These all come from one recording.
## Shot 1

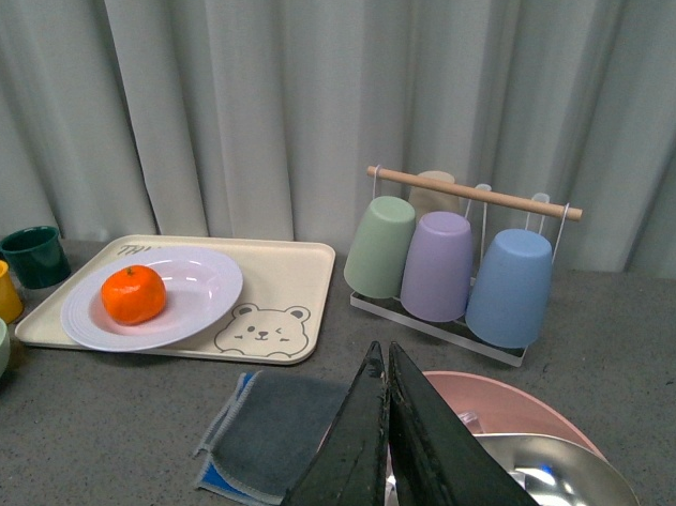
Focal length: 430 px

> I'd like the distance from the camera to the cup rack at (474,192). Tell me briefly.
Maybe 49.6 cm.
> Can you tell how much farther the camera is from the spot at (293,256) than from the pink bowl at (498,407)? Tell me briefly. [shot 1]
Something like 36.5 cm.
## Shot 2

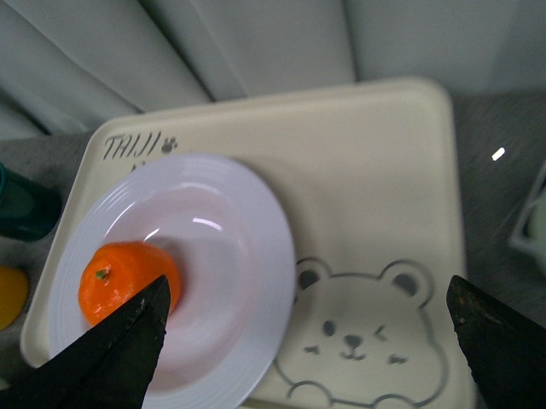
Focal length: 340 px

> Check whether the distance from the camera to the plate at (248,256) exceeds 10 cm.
yes
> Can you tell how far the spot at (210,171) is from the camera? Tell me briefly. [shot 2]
29.6 cm from the camera.
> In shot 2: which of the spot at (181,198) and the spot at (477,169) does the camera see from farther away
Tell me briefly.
Probably the spot at (181,198).
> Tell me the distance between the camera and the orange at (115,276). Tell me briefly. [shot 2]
Estimated at 24.6 cm.
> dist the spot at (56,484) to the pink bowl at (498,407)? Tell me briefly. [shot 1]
Close to 38.6 cm.
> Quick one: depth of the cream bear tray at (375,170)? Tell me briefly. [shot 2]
Around 27.6 cm.
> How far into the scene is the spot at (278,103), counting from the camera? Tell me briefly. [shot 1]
The spot at (278,103) sits about 59.6 cm away.
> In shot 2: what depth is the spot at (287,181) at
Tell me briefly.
Approximately 30.1 cm.
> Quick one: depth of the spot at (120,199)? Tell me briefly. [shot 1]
Its depth is about 70.5 cm.
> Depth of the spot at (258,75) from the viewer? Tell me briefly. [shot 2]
The camera is 30.3 cm from the spot at (258,75).
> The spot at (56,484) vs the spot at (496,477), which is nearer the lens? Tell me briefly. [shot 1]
The spot at (496,477), by the look of it.
